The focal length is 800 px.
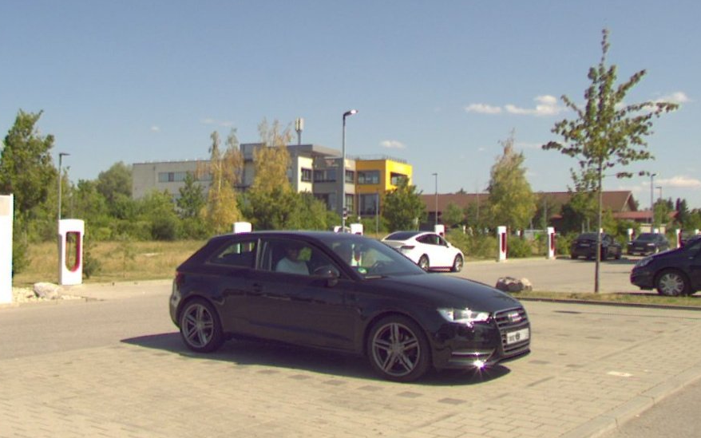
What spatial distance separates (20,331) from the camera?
11.4 m

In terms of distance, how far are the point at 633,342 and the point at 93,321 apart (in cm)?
824

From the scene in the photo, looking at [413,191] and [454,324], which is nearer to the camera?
[454,324]

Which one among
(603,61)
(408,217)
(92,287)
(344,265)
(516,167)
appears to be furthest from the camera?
(516,167)

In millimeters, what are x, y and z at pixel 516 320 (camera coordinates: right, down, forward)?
(1552, 946, 8043)

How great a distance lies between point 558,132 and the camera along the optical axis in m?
18.3

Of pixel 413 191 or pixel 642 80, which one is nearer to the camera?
pixel 642 80

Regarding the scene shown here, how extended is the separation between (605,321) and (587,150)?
552 centimetres

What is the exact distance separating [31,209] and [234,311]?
22773 millimetres

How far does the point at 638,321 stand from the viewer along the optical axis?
13.6m

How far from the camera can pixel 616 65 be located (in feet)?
57.5

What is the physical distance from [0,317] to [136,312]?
2.51 meters

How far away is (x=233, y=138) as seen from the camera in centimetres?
5814

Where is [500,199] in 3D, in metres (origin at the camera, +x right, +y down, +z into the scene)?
(12.32, -1.62, 70.42)

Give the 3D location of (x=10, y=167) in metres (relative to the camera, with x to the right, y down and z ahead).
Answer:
(-12.51, -1.87, 27.85)

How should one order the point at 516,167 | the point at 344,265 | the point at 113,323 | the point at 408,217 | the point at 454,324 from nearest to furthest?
the point at 454,324 < the point at 344,265 < the point at 113,323 < the point at 408,217 < the point at 516,167

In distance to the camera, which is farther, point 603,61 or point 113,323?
point 603,61

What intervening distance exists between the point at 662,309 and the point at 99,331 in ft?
33.6

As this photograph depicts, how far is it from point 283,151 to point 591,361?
172 ft

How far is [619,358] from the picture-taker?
29.6 ft

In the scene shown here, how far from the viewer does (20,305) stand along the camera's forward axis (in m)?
16.2

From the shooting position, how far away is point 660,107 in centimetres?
1725

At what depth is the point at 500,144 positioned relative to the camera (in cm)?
7467
